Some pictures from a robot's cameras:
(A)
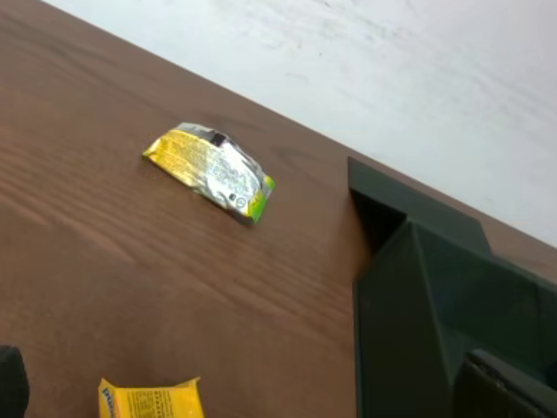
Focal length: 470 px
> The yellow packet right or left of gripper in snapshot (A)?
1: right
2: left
2
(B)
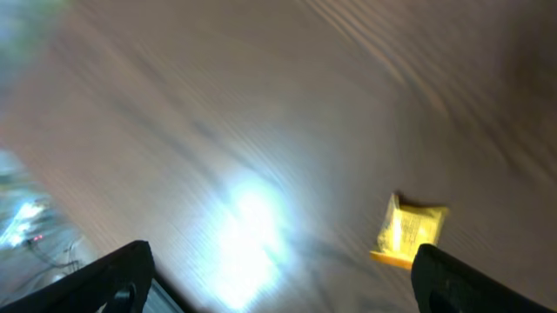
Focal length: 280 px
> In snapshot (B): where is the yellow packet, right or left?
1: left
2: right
2
